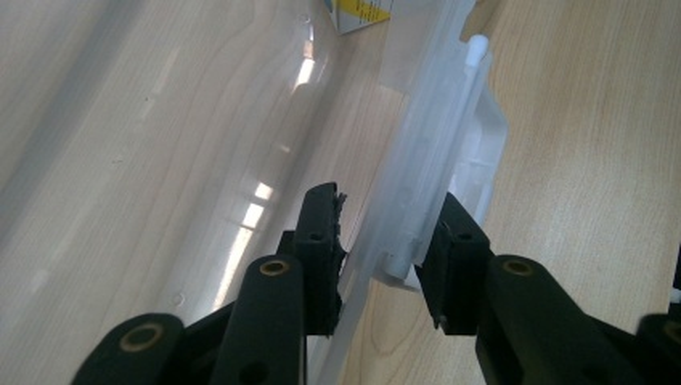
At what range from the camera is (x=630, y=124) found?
18.8 cm

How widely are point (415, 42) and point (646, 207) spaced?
0.492ft

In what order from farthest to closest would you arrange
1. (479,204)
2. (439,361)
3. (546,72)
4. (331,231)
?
1. (546,72)
2. (439,361)
3. (479,204)
4. (331,231)

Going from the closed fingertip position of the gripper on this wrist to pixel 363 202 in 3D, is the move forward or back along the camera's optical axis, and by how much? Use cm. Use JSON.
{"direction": "forward", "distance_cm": 6.6}

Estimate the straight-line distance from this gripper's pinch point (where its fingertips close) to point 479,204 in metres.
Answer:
0.037

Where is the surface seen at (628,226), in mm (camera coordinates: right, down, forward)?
(149, 18, 179)

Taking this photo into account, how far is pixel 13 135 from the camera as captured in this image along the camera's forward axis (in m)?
0.184

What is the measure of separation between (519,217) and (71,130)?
240mm

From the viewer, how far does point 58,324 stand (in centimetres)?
16.9

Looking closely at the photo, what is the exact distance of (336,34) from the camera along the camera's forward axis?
194mm

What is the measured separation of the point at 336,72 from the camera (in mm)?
190

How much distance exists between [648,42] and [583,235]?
0.119 m

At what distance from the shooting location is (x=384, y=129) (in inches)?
7.30

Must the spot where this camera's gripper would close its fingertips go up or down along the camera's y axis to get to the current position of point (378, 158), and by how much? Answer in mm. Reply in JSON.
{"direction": "up", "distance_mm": 26}

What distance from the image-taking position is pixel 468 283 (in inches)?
2.74

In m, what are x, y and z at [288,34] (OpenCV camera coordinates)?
(-0.029, -0.088, 0.193)

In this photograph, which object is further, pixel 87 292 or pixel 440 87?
pixel 87 292

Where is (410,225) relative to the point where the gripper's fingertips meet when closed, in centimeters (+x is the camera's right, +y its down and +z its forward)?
(0.5, 0.0, -3.8)

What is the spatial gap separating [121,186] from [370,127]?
13.3 cm

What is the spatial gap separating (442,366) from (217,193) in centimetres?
14.1

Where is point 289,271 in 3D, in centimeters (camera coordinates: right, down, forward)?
(-0.9, 1.4, 6.3)

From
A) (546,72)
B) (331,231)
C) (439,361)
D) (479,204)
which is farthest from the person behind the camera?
(546,72)

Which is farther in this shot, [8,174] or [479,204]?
[8,174]

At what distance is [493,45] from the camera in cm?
19.4

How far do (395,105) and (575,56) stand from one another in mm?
106

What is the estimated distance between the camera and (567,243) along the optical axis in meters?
0.178
